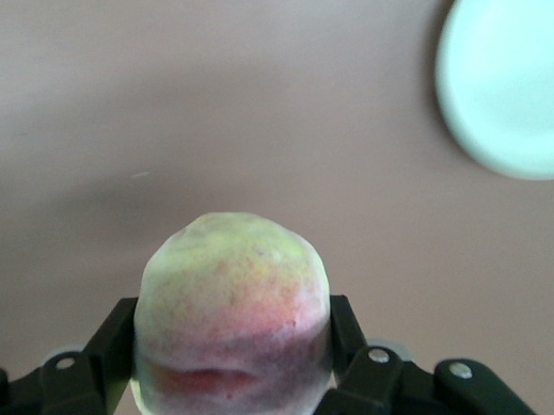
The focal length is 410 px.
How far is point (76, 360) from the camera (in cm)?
11.1
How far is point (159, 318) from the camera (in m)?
0.128
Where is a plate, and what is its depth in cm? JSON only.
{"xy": [518, 54], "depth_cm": 37.2}
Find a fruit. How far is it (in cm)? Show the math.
Location: (233, 308)
Endpoints: (136, 313), (329, 313)
Span in the image = 329 - 136 = 193 px
Physical span ~ 6.4 cm
Depth = focal length * physical span / span in the image = 410 * 6.4 / 193 = 13.6 cm
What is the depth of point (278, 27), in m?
0.368
